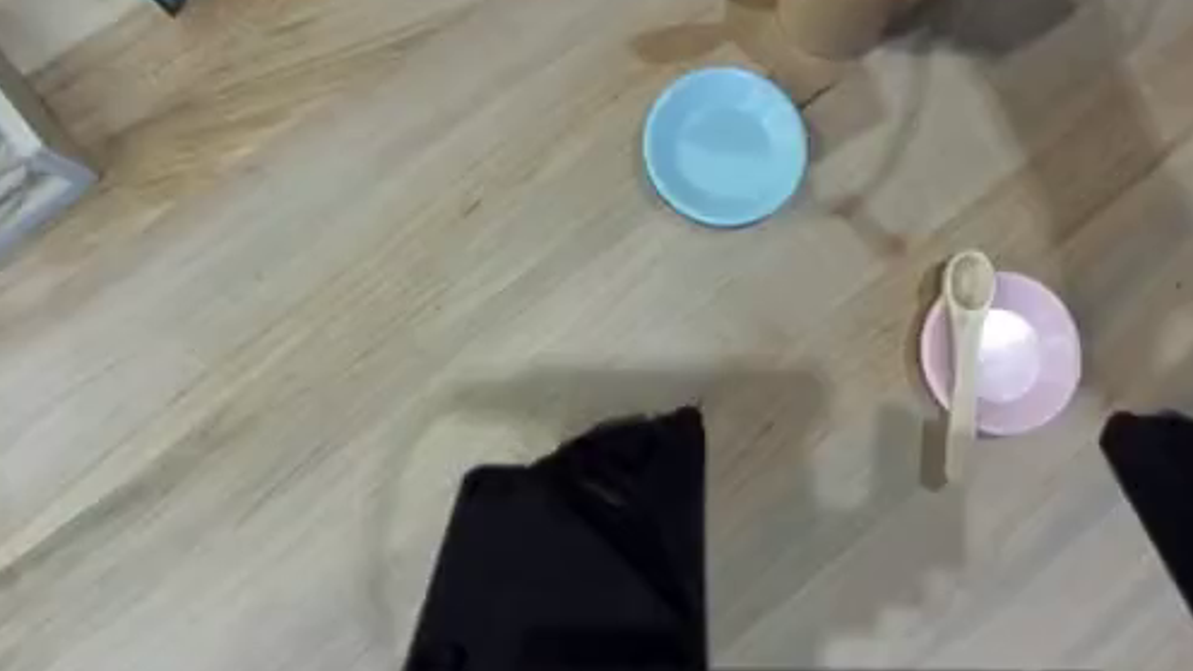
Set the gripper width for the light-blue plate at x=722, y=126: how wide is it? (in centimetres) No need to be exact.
8 centimetres, roughly.
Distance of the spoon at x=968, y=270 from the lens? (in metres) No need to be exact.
It's about 0.42 metres away.
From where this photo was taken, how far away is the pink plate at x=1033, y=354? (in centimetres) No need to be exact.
Maybe 43 centimetres.
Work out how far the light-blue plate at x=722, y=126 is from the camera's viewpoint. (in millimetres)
That's 431 millimetres.
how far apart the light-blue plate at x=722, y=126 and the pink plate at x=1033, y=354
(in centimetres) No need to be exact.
Straight line: 19 centimetres.
